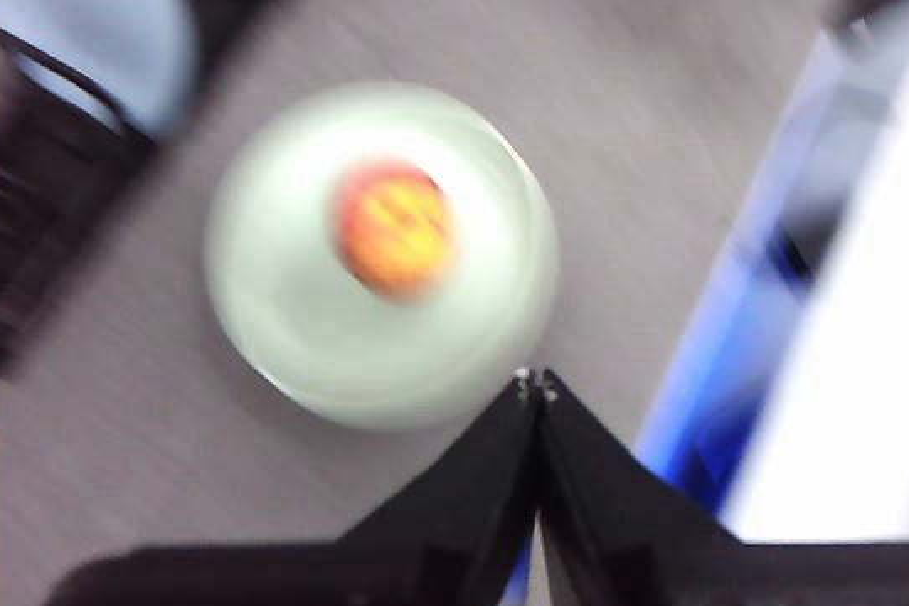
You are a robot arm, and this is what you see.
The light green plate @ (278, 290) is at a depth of 47.5 centimeters.
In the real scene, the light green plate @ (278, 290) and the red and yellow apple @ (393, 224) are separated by 9.9 centimeters, point to point.
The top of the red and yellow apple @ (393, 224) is 6.0 centimeters above the table.
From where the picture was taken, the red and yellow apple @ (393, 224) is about 43.0 centimeters away.
